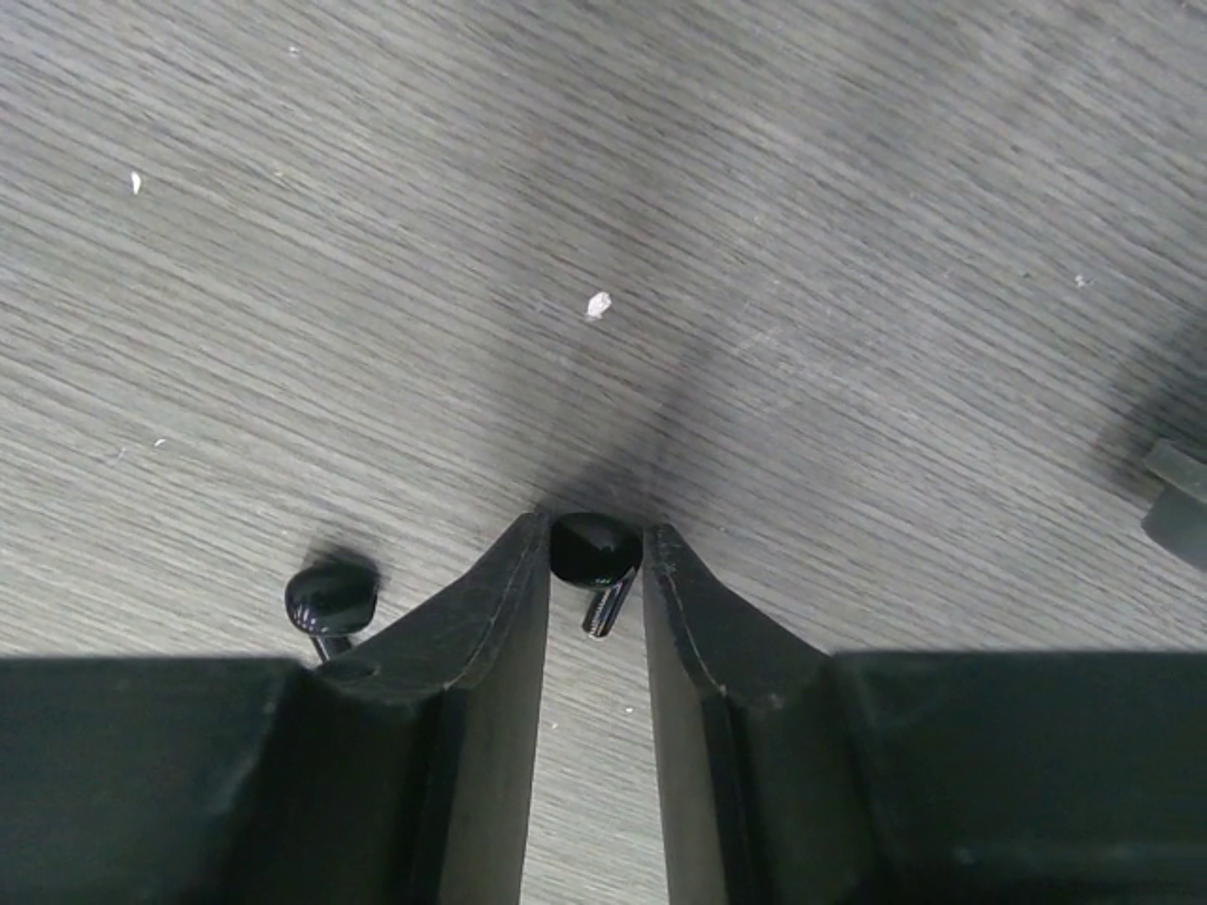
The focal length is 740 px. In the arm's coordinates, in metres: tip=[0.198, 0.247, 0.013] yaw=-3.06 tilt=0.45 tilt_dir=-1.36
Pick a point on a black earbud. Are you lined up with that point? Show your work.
Black earbud: pixel (593, 549)
Where the gripper would land: (592, 540)
Gap right in the picture ≈ 0.000 m
Gap up in the picture ≈ 0.001 m
Picture right, in the arm's axes = (cos(yaw), sin(yaw)) = (cos(-3.06), sin(-3.06)) = (-0.997, -0.082)
Picture up, in the arm's axes = (-sin(yaw), cos(yaw)) = (0.082, -0.997)
Move = gap right * picture right + gap up * picture up = 0.000 * (-0.997, -0.082) + 0.001 * (0.082, -0.997) = (0.000, -0.001) m
Goal = tip + move = (0.198, 0.247) + (0.000, -0.001) = (0.198, 0.246) m
Distance to move = sqrt(0.000^2 + (-0.001)^2) = 0.001 m
Lined up (within 0.02 m)? 0.001 < 0.02, so yes
